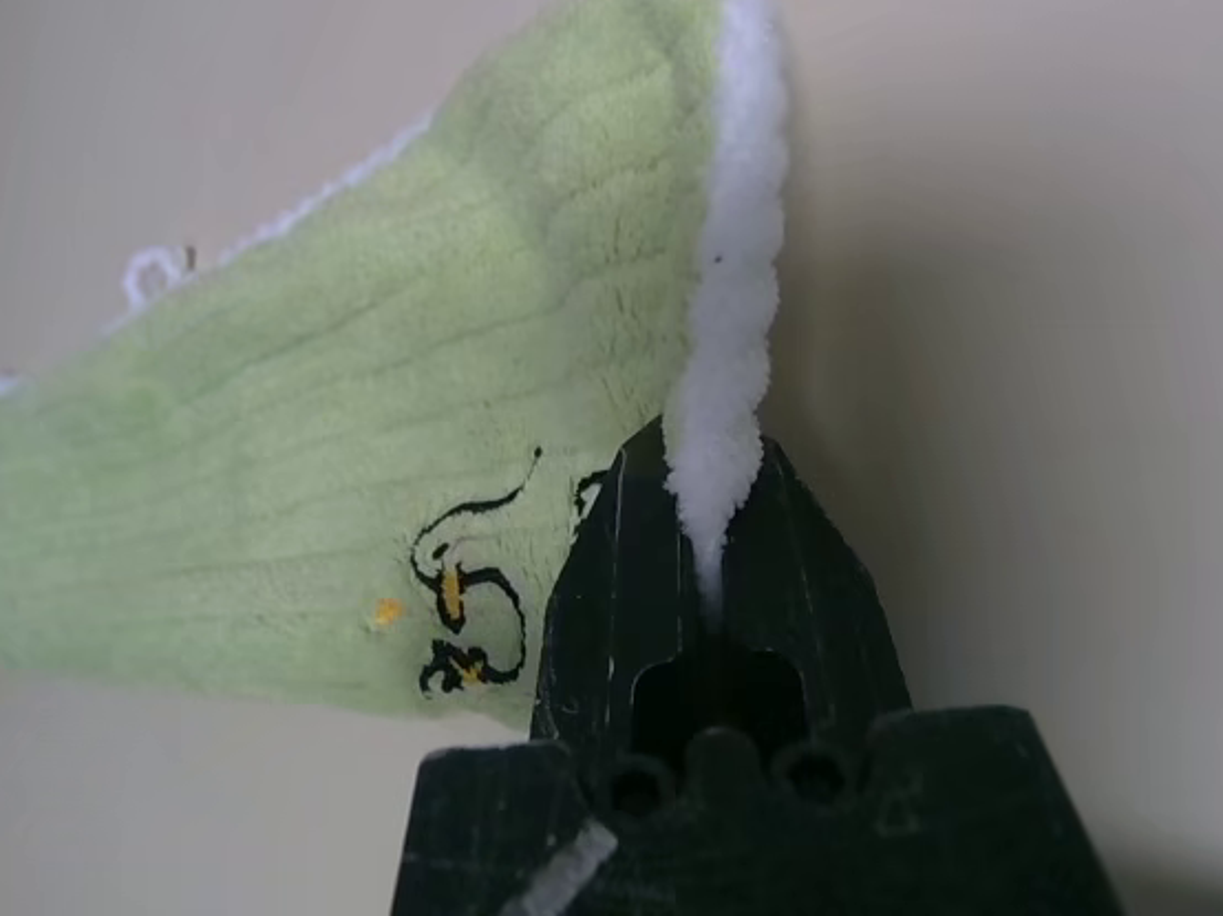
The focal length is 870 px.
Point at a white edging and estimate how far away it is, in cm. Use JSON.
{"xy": [736, 356], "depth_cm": 11.1}
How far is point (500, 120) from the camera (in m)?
0.158
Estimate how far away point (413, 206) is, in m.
0.171
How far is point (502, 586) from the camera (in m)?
0.148
